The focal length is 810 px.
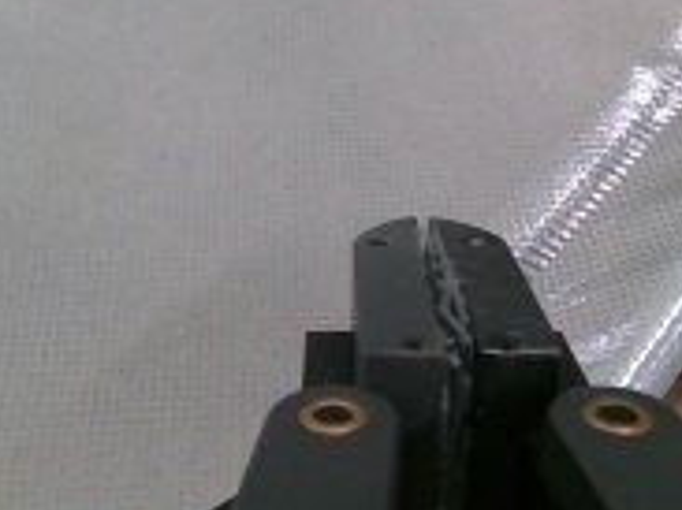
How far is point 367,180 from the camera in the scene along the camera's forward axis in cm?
16.5

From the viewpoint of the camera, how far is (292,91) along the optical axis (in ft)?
0.567

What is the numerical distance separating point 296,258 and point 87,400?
4.6 centimetres

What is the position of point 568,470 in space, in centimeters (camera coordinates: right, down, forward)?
(2.0, 1.9, 6.9)

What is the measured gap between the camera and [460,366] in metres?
0.084

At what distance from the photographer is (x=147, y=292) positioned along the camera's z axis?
0.484ft

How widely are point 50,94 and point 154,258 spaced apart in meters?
0.045

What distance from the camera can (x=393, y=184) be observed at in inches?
6.45

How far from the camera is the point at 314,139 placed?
169mm

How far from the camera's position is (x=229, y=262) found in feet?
0.501

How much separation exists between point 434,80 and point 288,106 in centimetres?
3.1

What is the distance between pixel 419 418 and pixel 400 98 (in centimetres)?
10.2

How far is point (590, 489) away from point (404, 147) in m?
0.110

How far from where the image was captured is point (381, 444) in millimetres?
71

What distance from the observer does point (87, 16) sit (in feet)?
0.572

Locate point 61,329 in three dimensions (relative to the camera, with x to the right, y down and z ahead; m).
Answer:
(-0.049, 0.013, 0.142)

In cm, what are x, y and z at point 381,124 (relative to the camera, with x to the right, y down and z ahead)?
(0.9, -2.7, 16.9)
